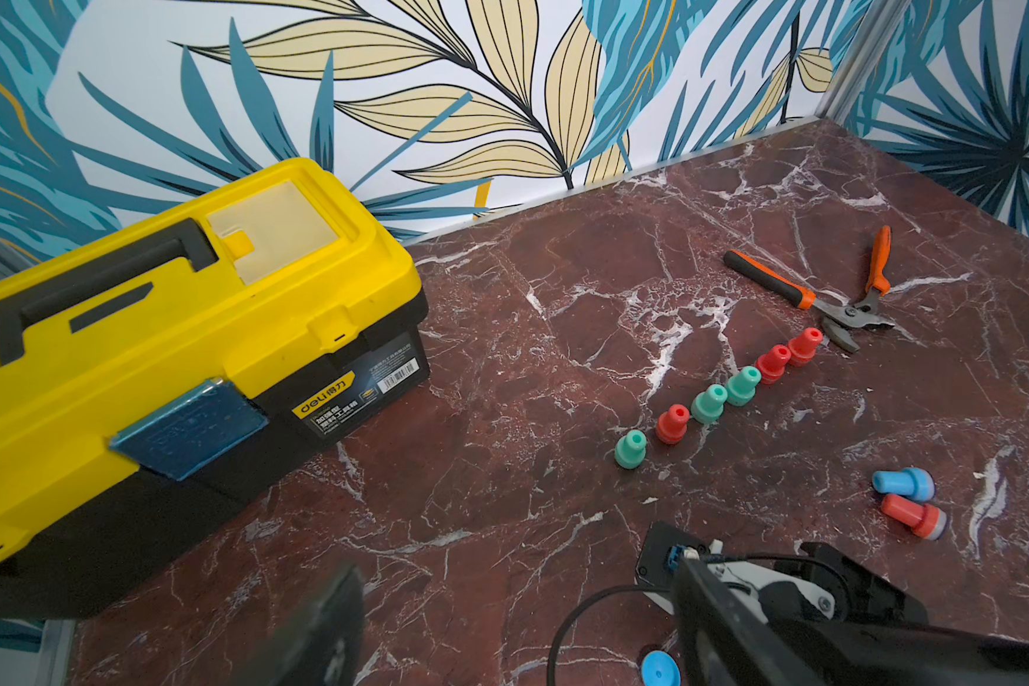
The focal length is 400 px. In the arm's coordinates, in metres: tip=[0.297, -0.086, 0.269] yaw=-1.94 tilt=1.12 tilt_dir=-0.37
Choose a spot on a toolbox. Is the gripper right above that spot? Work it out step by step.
Toolbox: pixel (164, 366)
Going straight down, the gripper lands at: (519, 643)
Error right in the image ≈ -0.211 m
Error up in the image ≈ 0.120 m
Image right, in the arm's axes = (cos(yaw), sin(yaw)) = (cos(-1.94), sin(-1.94)) = (-0.361, -0.933)
Image up, in the arm's axes = (-sin(yaw), cos(yaw)) = (0.933, -0.361)
Move = error right × image right + error up × image up = -0.211 × (-0.361, -0.933) + 0.120 × (0.933, -0.361) = (0.188, 0.154) m
Goal = tip + move = (0.297, -0.086) + (0.188, 0.154) = (0.485, 0.068) m
Length of the move = √(0.188² + 0.154²) = 0.243 m
Lined up (within 0.02 m)? 0.243 ≥ 0.02, so no
